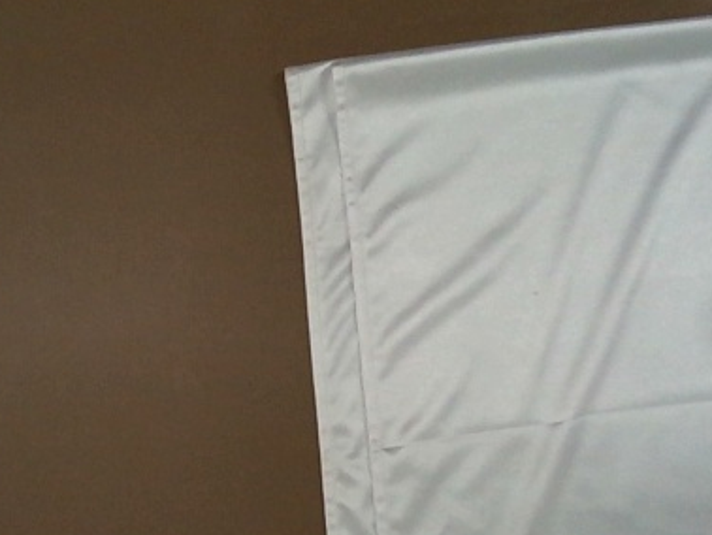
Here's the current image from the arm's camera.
Q: In this picture, how far from the camera is the point at column 223, row 453, in cm?
A: 63.3
Q: In this picture, how far from the camera is the cloth at pixel column 575, row 240, in cm?
A: 67.3
Q: In this picture, how far from the camera is the point at column 652, row 336, in cm?
A: 66.6
Q: In this picture, how far from the camera is the point at column 566, row 112, in cm?
A: 68.6
Q: In this picture, how far from the camera is the point at column 375, row 19, in cm?
A: 68.9
Q: In this picture, how far from the camera is the point at column 287, row 185, in cm?
A: 66.5
